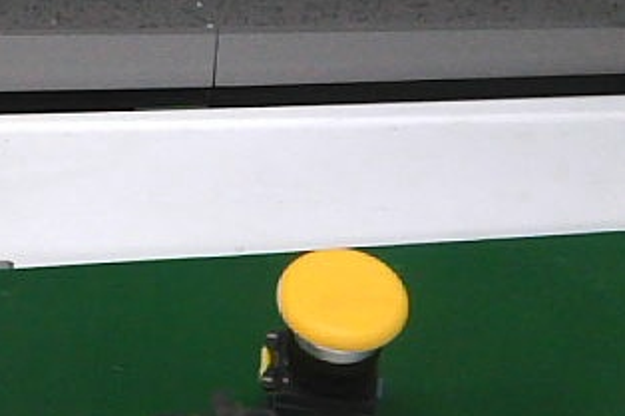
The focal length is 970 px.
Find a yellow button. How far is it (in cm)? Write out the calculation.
Pixel: (343, 299)
Endpoints: (277, 300), (407, 300)
Apparent size = 407 - 277 = 130 px
Physical size ~ 3.8 cm
Depth = focal length * physical size / apparent size = 970 * 3.8 / 130 = 28.4 cm
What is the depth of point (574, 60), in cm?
58.8
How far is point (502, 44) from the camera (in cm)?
57.3
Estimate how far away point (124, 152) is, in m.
0.543
